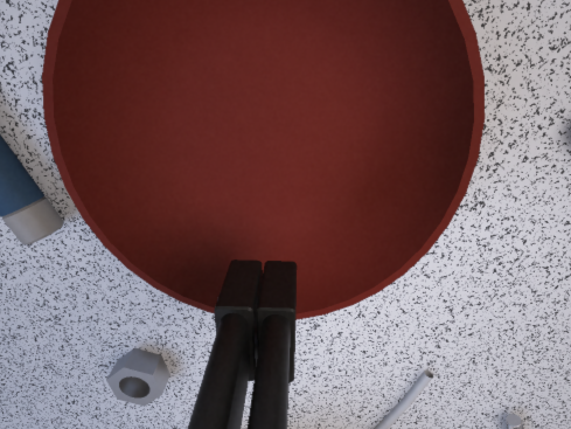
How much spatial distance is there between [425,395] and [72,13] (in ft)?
0.75

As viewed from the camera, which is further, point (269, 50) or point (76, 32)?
point (269, 50)

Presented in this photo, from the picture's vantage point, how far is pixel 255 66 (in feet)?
0.41

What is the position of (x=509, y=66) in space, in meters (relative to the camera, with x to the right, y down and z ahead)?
(0.078, -0.051, 0.127)

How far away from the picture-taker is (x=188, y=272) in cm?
14.0

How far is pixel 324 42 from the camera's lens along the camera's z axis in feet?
0.40

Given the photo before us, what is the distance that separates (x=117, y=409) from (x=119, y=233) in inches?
5.61

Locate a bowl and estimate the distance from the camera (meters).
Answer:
(264, 115), 0.131 meters

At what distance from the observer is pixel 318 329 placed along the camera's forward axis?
17.7cm

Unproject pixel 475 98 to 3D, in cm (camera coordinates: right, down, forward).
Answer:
(5.4, -3.3, 10.3)

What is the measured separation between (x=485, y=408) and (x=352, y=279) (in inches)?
5.43

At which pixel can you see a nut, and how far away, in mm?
(144, 369), 176 mm

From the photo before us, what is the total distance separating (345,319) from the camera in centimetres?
17.4

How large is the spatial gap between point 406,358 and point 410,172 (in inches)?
4.28

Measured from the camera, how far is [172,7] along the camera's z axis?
0.11 meters

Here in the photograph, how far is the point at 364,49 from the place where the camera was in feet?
0.39

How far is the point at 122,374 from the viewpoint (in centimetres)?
17.6
